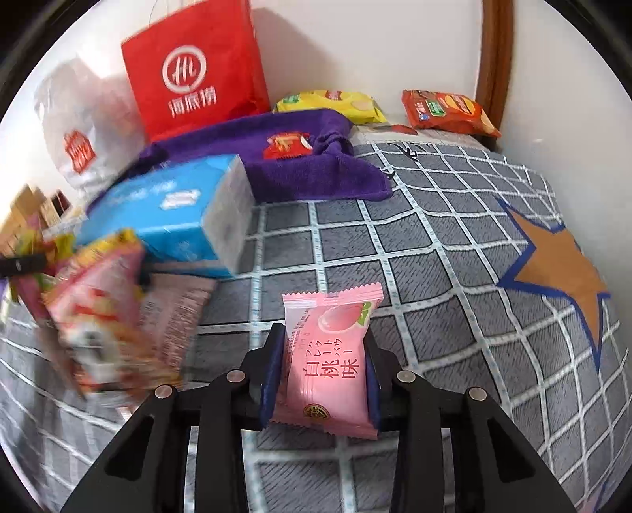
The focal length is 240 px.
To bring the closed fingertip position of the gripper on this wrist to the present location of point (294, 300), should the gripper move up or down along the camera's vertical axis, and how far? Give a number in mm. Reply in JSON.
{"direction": "up", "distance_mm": 20}

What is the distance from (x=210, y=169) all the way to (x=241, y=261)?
0.072m

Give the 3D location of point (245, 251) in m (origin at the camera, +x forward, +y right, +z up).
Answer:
(0.176, -0.056, 0.012)

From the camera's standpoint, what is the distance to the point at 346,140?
21.6 cm

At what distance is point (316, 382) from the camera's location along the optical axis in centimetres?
8.6

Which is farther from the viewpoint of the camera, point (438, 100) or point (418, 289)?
point (438, 100)

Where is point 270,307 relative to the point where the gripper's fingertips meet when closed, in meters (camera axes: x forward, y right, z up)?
(0.016, -0.031, 0.012)

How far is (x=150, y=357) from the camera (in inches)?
3.79

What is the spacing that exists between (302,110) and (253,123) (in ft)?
0.260

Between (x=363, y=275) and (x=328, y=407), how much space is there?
3.59 inches

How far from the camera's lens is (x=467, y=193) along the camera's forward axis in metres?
0.207

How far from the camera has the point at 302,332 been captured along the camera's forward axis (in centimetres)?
10.2

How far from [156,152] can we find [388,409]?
464mm

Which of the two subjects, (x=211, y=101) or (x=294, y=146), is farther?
(x=211, y=101)

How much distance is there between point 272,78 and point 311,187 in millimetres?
345

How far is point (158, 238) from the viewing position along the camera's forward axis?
0.405ft

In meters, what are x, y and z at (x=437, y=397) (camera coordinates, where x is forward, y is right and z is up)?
(0.062, 0.037, -0.041)

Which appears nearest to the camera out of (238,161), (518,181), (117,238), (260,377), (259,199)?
(260,377)

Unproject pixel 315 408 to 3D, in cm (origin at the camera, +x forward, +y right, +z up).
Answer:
(8.1, -0.2, -5.2)

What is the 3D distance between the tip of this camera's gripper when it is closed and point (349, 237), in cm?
7.8

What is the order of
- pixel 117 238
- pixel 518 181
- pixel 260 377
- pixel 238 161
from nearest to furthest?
pixel 260 377 → pixel 117 238 → pixel 238 161 → pixel 518 181

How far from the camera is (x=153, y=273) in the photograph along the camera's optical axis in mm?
147

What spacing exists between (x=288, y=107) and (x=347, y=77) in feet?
0.512

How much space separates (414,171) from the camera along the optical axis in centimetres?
23.1

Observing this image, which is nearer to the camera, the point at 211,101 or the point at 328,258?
the point at 328,258

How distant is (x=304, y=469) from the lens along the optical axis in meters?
0.081

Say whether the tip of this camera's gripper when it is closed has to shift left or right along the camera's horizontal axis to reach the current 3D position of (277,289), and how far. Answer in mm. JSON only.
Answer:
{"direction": "left", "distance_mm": 28}
